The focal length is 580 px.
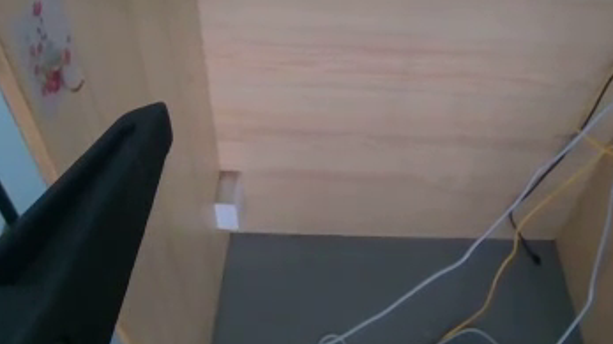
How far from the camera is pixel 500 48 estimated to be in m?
0.94

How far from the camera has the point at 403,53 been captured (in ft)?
3.14

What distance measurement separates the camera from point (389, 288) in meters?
1.28

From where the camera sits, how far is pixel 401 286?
127.6cm

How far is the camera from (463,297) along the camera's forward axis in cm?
125.9

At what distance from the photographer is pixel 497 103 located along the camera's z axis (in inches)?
40.61

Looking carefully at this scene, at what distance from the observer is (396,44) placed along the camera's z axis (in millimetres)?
944

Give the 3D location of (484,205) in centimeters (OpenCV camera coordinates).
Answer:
(38.9, 7.3, 125.8)

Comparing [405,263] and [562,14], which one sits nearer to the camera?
[562,14]

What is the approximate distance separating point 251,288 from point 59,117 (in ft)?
2.84

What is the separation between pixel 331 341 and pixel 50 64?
2.950 ft

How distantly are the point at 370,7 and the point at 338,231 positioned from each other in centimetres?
58.9

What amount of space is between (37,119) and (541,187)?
1026mm

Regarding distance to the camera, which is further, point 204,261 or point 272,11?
point 204,261

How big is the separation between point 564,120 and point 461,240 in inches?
15.63

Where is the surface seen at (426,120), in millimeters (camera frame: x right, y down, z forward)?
(223, -93, 1069)

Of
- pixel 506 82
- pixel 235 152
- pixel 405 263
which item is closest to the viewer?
pixel 506 82

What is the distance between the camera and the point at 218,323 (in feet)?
4.03

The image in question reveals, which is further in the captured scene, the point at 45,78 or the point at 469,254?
the point at 469,254

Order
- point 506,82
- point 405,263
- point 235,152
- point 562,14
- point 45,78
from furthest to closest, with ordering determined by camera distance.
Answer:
1. point 405,263
2. point 235,152
3. point 506,82
4. point 562,14
5. point 45,78

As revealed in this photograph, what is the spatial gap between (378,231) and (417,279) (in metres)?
0.14

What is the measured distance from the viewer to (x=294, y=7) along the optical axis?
2.951 feet

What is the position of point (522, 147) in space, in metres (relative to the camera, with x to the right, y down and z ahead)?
(0.420, -0.047, 1.115)
